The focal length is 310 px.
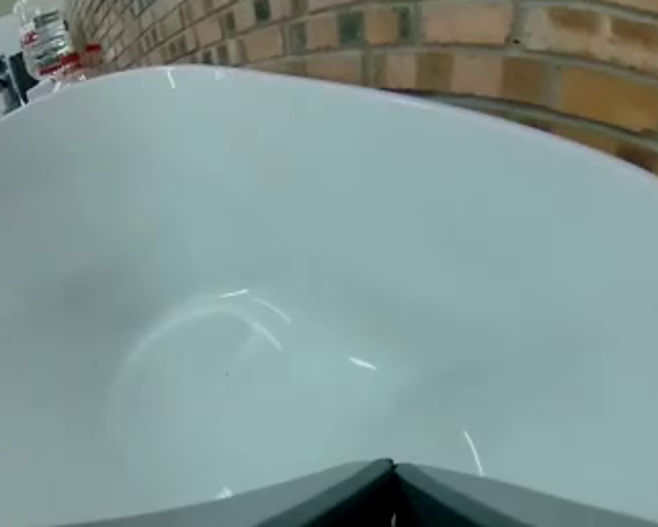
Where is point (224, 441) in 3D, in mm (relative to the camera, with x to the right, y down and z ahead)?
(-192, 298, 479)

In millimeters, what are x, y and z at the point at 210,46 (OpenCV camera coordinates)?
(-266, -461, 603)

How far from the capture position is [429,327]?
0.41 metres

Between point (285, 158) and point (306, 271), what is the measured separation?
187 mm

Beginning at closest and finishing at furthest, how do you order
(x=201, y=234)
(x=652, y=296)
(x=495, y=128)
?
(x=652, y=296) < (x=495, y=128) < (x=201, y=234)

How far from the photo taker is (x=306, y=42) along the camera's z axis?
0.43 m

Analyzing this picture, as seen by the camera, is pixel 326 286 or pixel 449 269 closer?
pixel 449 269

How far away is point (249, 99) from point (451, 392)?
574 mm

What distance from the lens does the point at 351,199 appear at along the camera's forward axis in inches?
16.62

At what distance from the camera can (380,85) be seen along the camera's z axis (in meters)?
0.39

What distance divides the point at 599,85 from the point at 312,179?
1.226 ft

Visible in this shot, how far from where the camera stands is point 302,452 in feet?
1.43

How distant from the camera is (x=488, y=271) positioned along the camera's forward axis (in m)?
0.31

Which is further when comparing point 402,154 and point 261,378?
point 261,378

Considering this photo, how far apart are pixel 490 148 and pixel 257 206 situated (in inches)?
16.03

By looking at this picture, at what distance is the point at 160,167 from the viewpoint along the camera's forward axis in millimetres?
653

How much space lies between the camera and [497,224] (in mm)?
286

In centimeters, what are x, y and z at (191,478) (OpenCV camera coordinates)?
(-25.4, 35.5, 44.8)

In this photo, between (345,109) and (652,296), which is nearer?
(652,296)

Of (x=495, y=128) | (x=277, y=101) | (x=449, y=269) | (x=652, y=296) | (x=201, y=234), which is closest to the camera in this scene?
(x=652, y=296)

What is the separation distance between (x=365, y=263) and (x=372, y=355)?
155 millimetres

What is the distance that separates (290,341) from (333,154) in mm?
336

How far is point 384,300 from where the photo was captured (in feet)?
1.48
